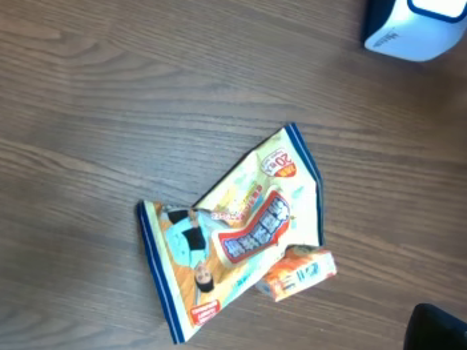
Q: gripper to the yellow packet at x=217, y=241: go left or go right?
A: right
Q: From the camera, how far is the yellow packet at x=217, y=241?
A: approximately 42.0 centimetres
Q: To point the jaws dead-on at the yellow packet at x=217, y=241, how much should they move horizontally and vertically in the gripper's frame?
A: right: 4.5 centimetres / down: 17.0 centimetres
